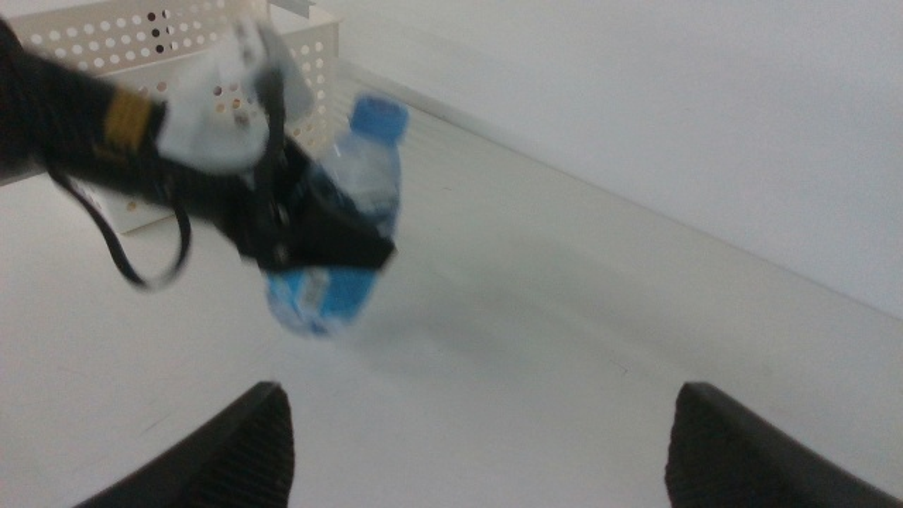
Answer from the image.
**how far do the fingers have to go forward to get to the blue cap**
Approximately 0.246 m.

**Side offset from my fingertips to the blue cap?**
0.044 m to the left or so.

